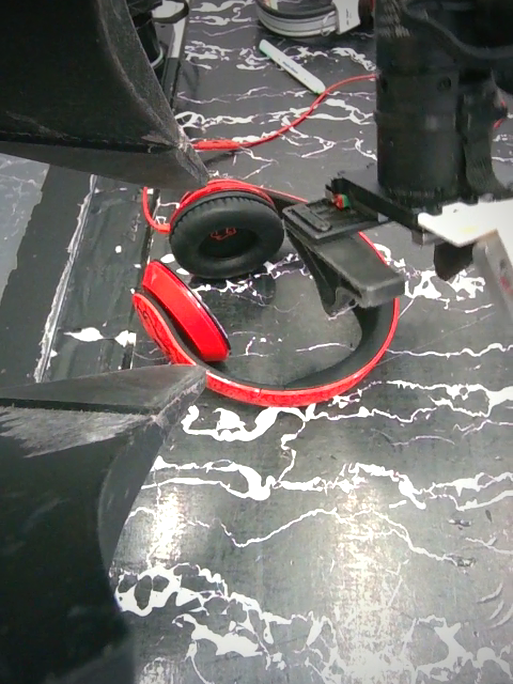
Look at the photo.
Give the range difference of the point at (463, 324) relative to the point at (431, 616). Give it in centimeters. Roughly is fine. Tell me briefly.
by 9 centimetres
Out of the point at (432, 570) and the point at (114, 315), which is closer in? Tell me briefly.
It looks like the point at (432, 570) is nearer.
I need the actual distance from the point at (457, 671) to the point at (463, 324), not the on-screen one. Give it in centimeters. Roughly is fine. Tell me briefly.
Looks like 23 centimetres.
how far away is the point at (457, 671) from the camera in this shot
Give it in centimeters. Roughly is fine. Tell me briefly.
Its depth is about 27 centimetres.
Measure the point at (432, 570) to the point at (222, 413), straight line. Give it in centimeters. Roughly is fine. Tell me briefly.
Straight line: 17 centimetres.
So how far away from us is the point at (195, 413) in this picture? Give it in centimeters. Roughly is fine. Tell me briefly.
Looks like 35 centimetres.
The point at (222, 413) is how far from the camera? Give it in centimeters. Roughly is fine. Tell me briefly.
The camera is 35 centimetres from the point at (222, 413).
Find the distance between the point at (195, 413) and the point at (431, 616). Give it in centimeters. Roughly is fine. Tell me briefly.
Somewhere around 19 centimetres.
